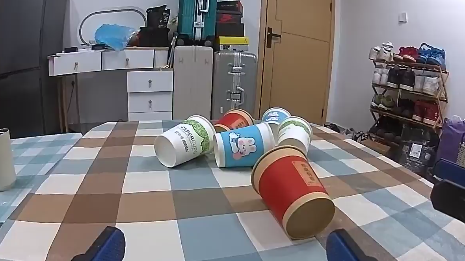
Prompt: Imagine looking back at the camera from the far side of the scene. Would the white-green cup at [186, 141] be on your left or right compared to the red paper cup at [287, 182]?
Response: right

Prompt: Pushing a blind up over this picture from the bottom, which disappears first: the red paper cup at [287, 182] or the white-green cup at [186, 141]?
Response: the red paper cup

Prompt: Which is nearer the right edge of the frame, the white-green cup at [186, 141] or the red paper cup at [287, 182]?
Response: the red paper cup

